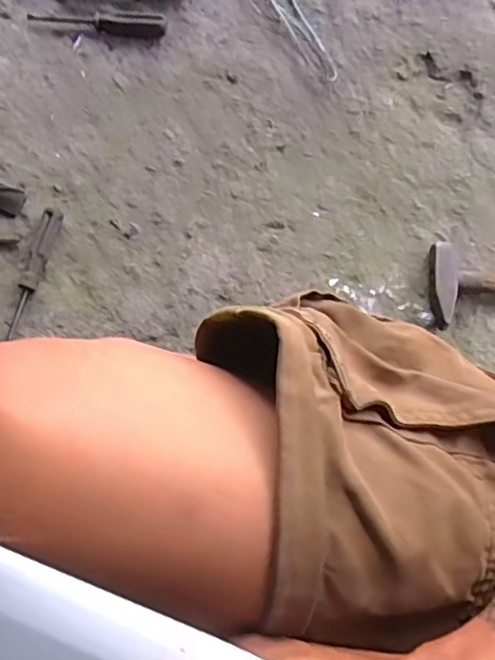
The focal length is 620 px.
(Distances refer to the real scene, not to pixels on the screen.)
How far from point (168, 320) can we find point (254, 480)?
0.422 metres

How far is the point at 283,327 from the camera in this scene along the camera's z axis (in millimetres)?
250

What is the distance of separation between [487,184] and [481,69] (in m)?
0.145

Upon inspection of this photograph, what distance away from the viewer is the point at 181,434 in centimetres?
23.7

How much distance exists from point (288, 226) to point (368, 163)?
118 millimetres

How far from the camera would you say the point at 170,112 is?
71.0cm

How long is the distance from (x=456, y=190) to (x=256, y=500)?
22.07 inches

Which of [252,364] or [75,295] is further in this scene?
[75,295]

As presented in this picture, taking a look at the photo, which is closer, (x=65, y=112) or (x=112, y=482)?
(x=112, y=482)

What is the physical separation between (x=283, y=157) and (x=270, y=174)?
0.027 m

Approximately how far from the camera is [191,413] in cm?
24.5

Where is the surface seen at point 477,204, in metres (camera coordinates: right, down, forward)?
(0.253, -0.138, 0.696)

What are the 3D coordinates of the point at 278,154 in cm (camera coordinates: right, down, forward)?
(3.4, -19.7, 69.8)

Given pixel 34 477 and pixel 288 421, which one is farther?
pixel 288 421

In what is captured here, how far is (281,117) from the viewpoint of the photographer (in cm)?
70.7

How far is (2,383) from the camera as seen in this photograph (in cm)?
23.1

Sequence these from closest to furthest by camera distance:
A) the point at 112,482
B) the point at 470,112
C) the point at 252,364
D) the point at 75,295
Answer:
the point at 112,482 < the point at 252,364 < the point at 75,295 < the point at 470,112

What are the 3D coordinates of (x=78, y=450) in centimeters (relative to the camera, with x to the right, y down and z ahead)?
(-6.1, 4.4, 22.2)

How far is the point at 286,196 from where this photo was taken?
68.5 cm

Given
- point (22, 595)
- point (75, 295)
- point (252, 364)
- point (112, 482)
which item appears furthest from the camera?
point (75, 295)

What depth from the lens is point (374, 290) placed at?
2.181 feet

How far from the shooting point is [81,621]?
198 mm
